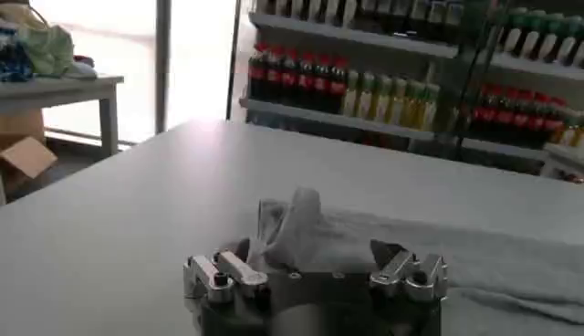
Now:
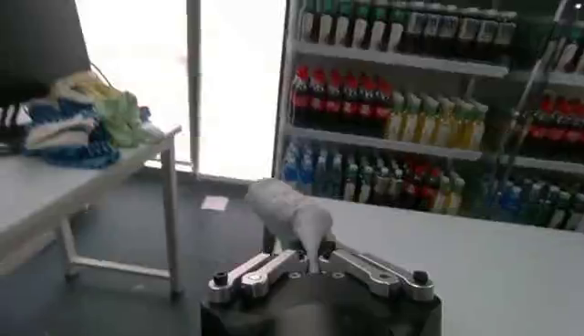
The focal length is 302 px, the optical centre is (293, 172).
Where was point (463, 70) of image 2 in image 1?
[413, 49]
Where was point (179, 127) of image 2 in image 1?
[121, 77]
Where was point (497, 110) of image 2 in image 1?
[448, 89]
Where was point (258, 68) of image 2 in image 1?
[226, 51]
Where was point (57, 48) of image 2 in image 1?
out of view
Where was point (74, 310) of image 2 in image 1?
out of view
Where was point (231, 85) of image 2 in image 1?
[199, 67]
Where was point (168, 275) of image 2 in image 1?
hidden
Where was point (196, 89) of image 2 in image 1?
[163, 70]
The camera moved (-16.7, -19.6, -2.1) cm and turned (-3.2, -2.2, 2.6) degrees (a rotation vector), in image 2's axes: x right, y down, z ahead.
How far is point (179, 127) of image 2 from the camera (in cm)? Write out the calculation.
Match in image 1: (121, 77)
Lens distortion: small
Without the rotation = (121, 77) rotated by (3.2, 2.2, -2.6) degrees = (129, 68)
Shift in y = 68 - 127 = -59 px
Pixels from centre = 68 - 172 = -104 px
Depth = (focal length * move down - pixels from centre * move ahead) / shift = (302 * (-19.6) - (-104) * (-2.1)) / (-59) = (-5919.2 - 218.4) / (-59) = -6137.6 / (-59) = 104.0 cm
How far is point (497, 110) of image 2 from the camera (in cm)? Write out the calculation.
Match in image 1: (448, 89)
Lens distortion: small
Without the rotation = (448, 89) rotated by (3.2, 2.2, -2.6) degrees = (461, 61)
Shift in y = 61 - 110 = -49 px
Pixels from centre = 61 - 172 = -111 px
Depth = (focal length * move down - pixels from centre * move ahead) / shift = (302 * (-19.6) - (-111) * (-2.1)) / (-49) = (-5919.2 - 233.1) / (-49) = -6152.3 / (-49) = 125.6 cm
